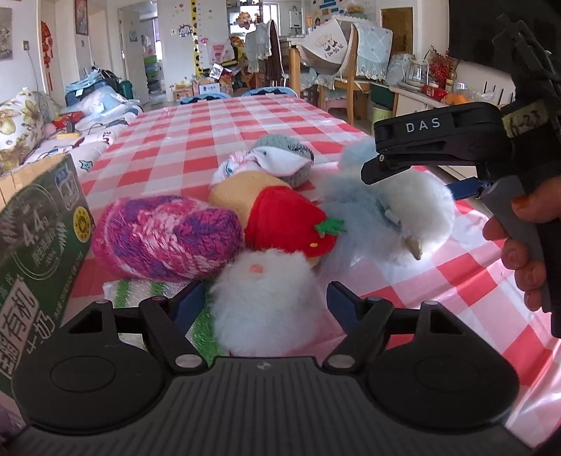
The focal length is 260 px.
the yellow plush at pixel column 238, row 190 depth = 7 in
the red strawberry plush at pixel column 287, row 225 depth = 7 in
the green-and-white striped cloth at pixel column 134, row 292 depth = 7 in
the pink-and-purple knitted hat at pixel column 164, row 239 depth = 5 in
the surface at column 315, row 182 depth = 13 in
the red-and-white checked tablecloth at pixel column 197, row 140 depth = 19 in
